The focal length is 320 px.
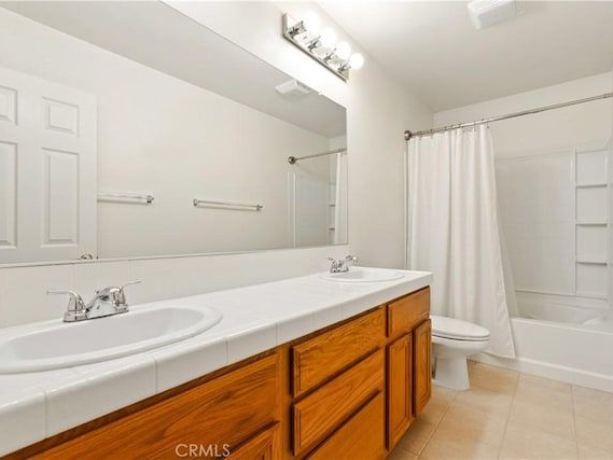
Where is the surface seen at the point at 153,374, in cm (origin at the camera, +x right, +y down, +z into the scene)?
(-28, 26, 57)

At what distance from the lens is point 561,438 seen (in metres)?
1.58

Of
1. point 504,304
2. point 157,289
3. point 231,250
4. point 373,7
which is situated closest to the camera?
point 157,289

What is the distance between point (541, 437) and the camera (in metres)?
1.60

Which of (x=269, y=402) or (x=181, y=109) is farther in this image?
(x=181, y=109)

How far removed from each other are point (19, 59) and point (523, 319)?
310 cm

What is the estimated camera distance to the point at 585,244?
9.14 ft

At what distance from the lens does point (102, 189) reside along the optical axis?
1001 mm

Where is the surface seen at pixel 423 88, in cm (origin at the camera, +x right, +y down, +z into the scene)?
(109, -131, 294)

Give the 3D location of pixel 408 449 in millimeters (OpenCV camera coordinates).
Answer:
(496, 1064, 1531)

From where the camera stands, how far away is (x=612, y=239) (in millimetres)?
2440

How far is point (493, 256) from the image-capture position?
7.91 feet

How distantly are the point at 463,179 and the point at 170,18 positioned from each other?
7.45 ft

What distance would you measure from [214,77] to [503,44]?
2097 millimetres

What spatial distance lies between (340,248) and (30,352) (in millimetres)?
1562

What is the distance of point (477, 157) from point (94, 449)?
276 centimetres

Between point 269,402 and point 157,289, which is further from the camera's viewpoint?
point 157,289

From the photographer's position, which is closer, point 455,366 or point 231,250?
point 231,250

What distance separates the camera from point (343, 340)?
41.8 inches

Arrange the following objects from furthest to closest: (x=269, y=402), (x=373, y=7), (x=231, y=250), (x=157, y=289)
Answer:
(x=373, y=7)
(x=231, y=250)
(x=157, y=289)
(x=269, y=402)

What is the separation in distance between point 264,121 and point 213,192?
480 millimetres

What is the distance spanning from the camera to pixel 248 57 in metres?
1.48

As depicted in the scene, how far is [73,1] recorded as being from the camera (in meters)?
0.95
